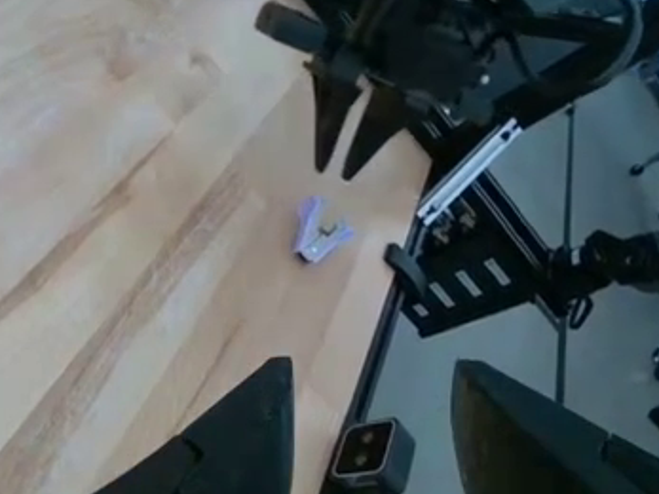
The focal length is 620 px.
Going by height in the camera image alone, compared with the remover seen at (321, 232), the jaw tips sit lower.
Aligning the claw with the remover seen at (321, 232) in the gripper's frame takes 0.004 metres left and 0.092 metres down.
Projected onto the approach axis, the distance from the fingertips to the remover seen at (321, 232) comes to 0.402 metres.
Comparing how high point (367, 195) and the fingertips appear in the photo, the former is higher.
